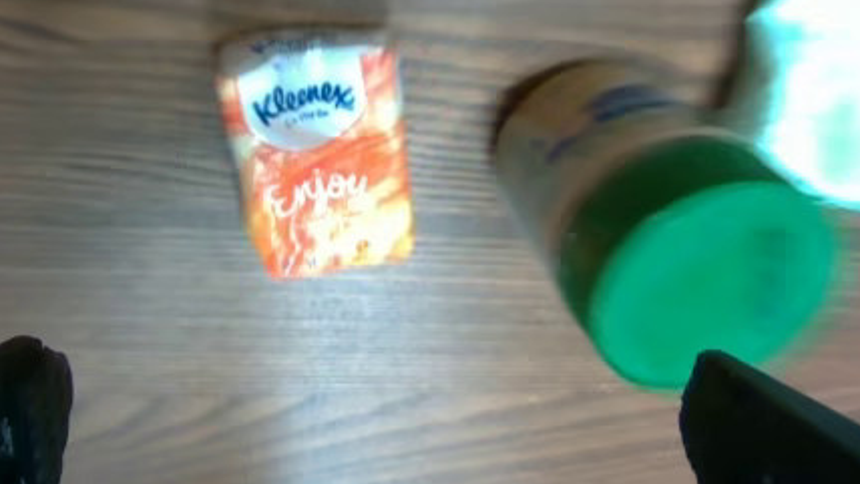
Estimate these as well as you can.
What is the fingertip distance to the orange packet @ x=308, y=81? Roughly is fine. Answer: 10 cm
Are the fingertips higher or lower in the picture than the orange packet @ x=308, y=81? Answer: lower
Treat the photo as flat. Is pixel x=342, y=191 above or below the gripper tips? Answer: above
